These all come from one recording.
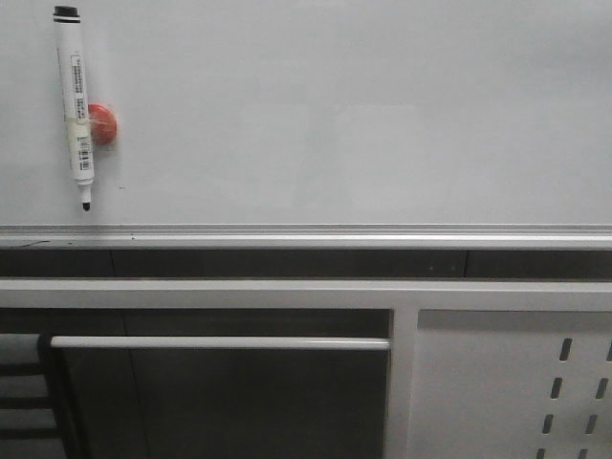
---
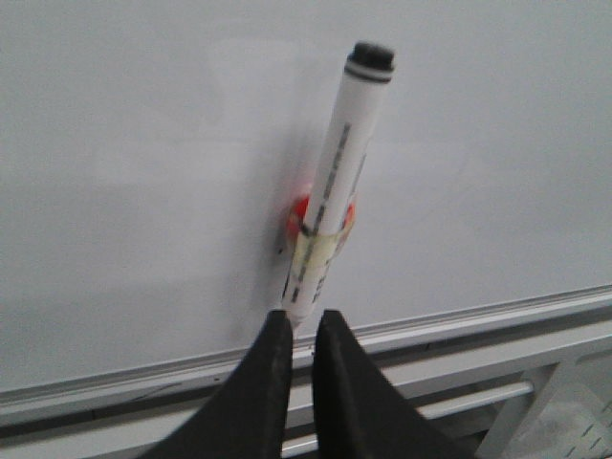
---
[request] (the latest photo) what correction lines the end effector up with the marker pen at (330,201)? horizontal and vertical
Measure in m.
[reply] Right by 0.010 metres, up by 0.017 metres.
